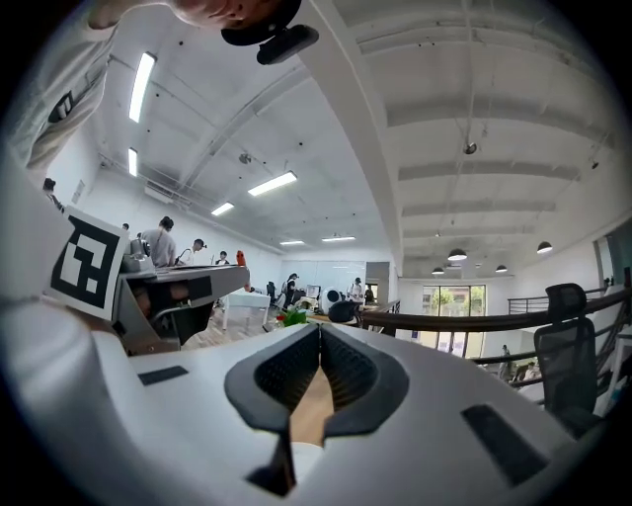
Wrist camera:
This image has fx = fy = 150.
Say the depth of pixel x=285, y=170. Roughly 3.27 m
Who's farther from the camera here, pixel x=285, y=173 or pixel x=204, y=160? Pixel x=204, y=160
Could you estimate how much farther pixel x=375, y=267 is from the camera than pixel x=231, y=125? Roughly 3.66 m
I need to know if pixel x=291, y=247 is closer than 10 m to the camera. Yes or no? Yes
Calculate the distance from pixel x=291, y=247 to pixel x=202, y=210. Roughly 4.02 m
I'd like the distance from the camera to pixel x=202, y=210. Roughly 4.60 m
